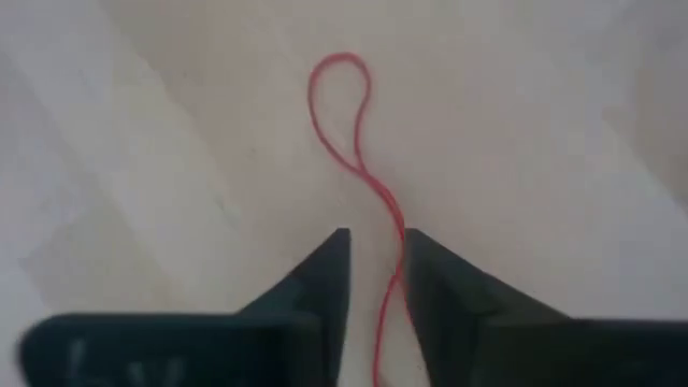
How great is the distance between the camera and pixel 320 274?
7.4 centimetres

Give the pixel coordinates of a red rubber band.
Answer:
(356, 152)

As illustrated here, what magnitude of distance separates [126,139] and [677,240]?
23.9 cm

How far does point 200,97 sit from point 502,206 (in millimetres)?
138

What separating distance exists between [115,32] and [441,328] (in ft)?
0.584

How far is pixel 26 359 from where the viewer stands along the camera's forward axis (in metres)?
0.034

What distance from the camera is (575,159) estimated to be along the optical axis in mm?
148

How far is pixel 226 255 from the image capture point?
0.146m

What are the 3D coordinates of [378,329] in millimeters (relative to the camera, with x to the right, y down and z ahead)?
(16, 56, 142)

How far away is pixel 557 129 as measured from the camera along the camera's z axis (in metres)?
0.149

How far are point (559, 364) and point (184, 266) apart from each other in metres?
0.139

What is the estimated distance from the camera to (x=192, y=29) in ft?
0.508

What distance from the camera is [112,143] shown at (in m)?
0.151

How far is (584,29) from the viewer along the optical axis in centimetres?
15.3

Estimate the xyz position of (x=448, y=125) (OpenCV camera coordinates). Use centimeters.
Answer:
(4.7, -2.9, 15.0)
